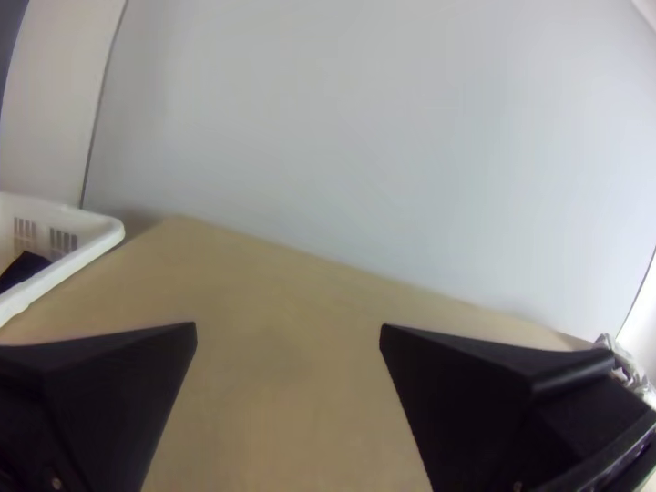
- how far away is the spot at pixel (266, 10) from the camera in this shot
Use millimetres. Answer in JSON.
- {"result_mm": 522}
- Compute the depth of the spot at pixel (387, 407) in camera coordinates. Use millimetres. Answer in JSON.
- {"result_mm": 245}
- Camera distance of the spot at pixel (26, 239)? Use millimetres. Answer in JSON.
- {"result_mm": 375}
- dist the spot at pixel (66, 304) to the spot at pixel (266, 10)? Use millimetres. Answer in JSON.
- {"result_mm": 652}
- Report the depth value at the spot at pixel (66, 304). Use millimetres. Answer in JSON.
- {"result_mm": 205}
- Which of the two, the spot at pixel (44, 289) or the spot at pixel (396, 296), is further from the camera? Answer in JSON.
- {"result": "spot at pixel (396, 296)"}
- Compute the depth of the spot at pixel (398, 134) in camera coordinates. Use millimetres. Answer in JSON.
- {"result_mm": 610}
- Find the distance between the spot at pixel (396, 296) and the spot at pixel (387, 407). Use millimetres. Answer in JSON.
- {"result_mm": 238}
